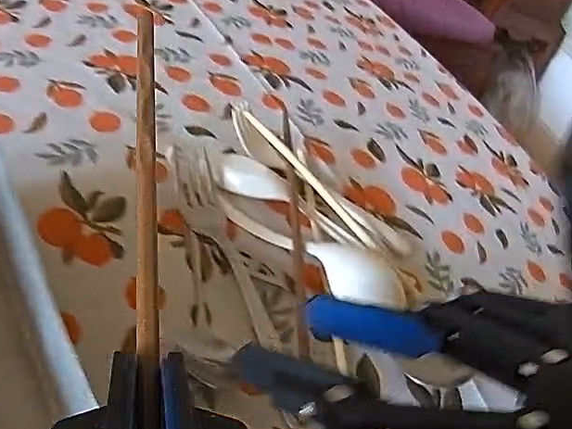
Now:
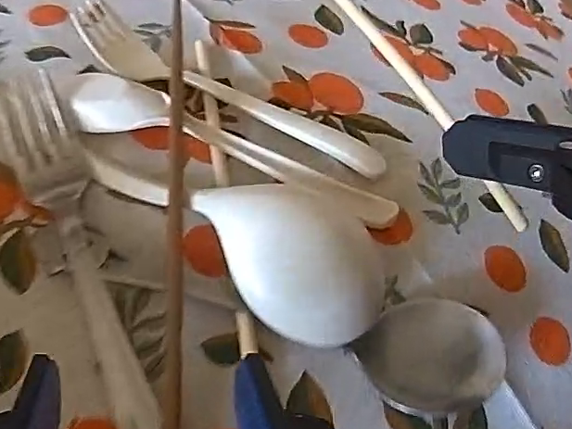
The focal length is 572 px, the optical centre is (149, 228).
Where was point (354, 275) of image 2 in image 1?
[398, 301]
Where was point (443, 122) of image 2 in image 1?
[440, 231]
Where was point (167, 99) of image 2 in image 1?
[286, 183]
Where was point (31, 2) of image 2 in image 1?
[182, 89]
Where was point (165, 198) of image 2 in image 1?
[289, 244]
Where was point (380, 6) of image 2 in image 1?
[408, 146]
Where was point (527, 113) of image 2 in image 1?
[495, 235]
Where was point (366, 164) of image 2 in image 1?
[399, 246]
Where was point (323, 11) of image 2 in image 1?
[372, 143]
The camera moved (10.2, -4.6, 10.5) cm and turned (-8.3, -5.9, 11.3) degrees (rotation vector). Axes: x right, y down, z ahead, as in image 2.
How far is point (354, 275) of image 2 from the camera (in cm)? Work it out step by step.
In image 1: (398, 301)
Lens distortion: too large to triangulate
Depth by eye: about 17.0 cm
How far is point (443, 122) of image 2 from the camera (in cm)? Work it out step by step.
In image 1: (440, 231)
Lens distortion: too large to triangulate
Depth by eye: about 23.8 cm
